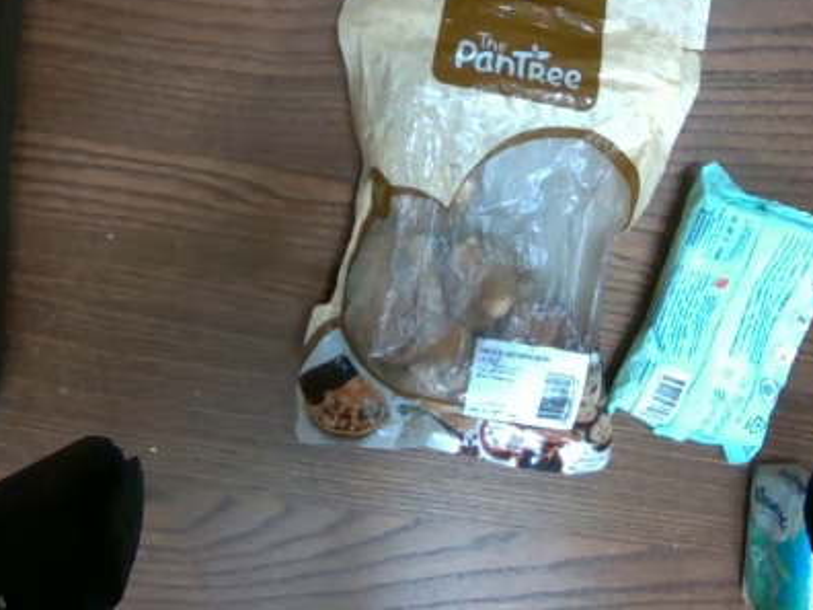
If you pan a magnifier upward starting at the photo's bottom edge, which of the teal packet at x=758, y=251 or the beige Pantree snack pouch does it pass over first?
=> The teal packet.
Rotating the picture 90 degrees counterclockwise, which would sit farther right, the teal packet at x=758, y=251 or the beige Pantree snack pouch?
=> The teal packet.
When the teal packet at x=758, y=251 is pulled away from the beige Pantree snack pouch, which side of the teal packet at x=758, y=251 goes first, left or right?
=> Right.
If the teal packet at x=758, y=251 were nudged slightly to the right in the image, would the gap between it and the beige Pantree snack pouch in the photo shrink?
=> No.
